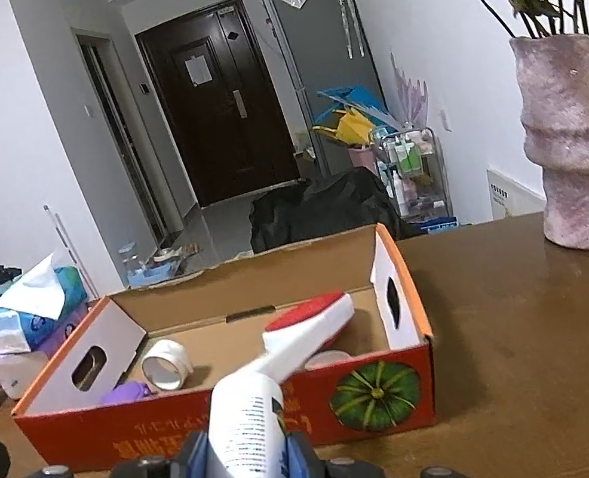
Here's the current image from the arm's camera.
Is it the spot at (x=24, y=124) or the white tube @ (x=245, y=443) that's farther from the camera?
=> spot at (x=24, y=124)
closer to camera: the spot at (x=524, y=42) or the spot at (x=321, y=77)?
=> spot at (x=524, y=42)
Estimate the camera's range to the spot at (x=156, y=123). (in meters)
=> 4.33
